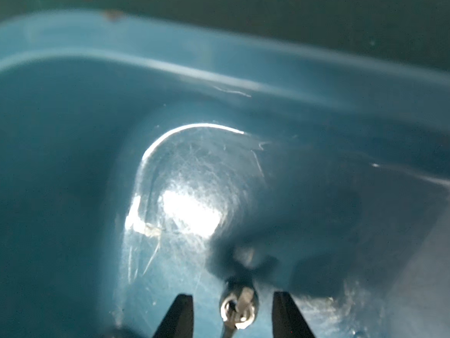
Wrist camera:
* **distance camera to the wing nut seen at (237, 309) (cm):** 11
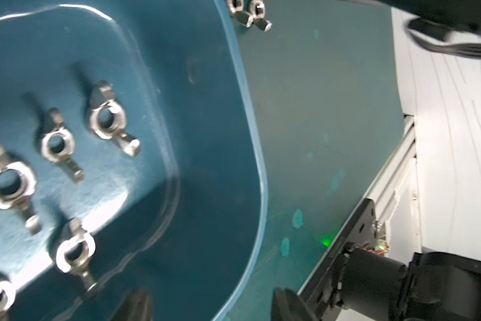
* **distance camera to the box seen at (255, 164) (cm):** 16
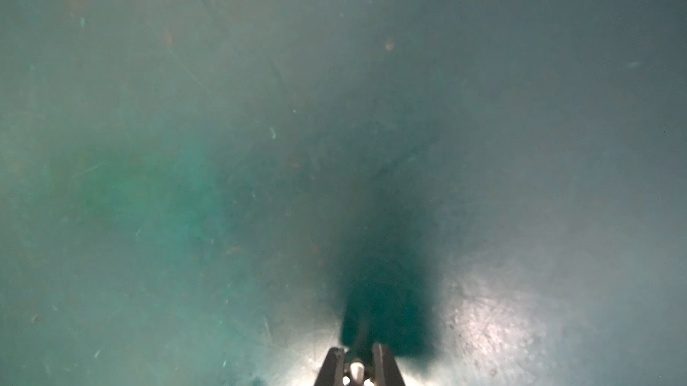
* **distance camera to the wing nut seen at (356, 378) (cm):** 9
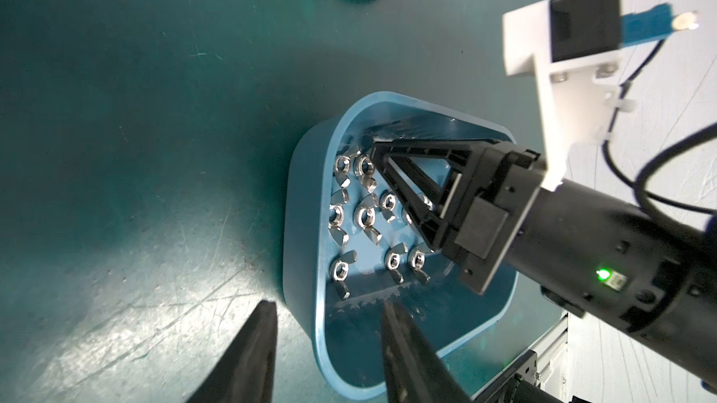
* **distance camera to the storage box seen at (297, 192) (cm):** 16
